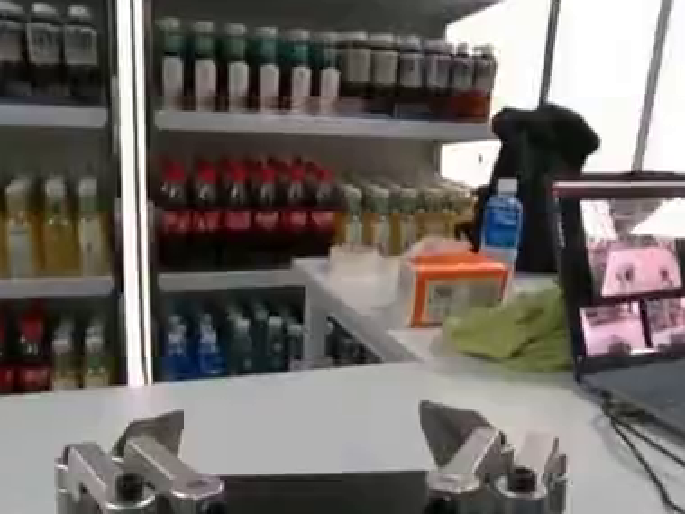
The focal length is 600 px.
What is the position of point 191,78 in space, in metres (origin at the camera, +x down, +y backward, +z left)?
(-0.396, -1.330, 0.338)

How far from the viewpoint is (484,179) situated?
1702 mm

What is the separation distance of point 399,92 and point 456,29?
0.55m

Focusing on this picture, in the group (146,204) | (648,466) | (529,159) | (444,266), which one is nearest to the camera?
(648,466)

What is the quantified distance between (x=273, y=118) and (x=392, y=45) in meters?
0.36

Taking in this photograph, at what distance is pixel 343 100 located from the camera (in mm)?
1484

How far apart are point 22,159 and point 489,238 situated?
119.7cm

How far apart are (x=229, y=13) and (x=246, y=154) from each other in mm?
363

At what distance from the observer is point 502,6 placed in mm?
2021

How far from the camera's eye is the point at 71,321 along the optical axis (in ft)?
4.56

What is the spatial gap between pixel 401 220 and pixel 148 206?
63.7 cm

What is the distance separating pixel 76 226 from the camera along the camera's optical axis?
4.140ft

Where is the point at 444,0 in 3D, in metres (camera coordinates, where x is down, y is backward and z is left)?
(-0.651, -1.591, -0.255)

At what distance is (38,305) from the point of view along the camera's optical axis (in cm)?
140.8

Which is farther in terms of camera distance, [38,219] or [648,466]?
[38,219]

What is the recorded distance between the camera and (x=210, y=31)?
1.32 m

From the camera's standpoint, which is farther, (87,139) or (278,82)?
(87,139)

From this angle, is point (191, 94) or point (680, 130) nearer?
point (191, 94)

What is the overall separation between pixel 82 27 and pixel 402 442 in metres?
1.11

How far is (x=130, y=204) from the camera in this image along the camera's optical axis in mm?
1155

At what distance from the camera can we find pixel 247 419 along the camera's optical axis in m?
0.56

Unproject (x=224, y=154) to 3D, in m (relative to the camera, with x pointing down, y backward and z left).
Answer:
(-0.281, -1.643, 0.328)

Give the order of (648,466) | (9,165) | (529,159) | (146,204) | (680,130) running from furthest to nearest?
(680,130) → (9,165) → (529,159) → (146,204) → (648,466)
